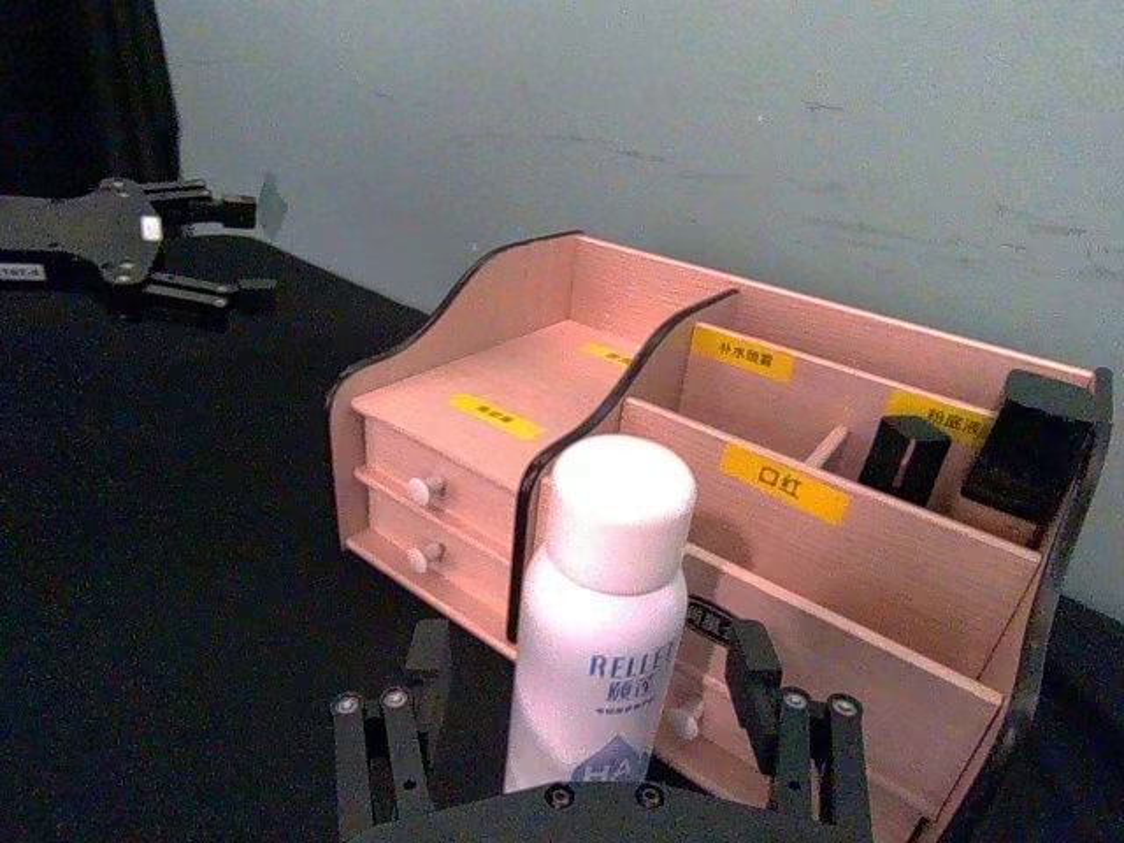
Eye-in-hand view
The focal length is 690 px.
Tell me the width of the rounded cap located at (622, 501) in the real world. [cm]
3.3 cm

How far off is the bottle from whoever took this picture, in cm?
16.7 cm

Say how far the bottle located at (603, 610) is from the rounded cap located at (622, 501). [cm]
2.8 cm

